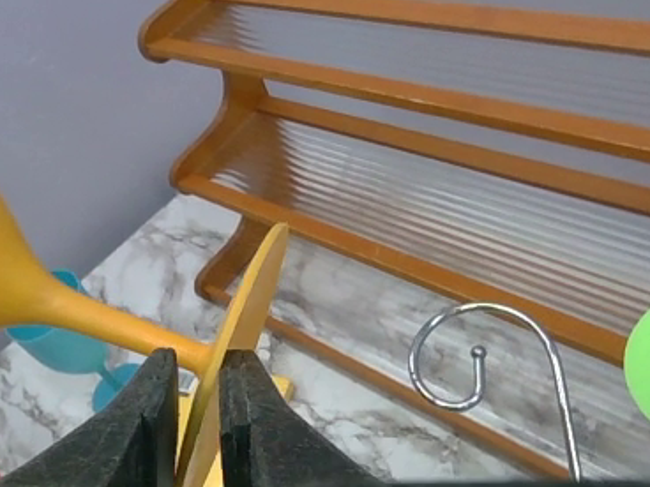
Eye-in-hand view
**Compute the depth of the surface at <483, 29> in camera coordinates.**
About 495 mm.

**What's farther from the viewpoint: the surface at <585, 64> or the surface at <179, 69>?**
The surface at <179, 69>.

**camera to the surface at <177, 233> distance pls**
About 893 mm.

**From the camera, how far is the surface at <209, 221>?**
About 893 mm.

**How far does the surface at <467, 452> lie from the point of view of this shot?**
About 602 mm.

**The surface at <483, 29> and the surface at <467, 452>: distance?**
About 341 mm.

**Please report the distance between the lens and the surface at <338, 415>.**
About 655 mm.

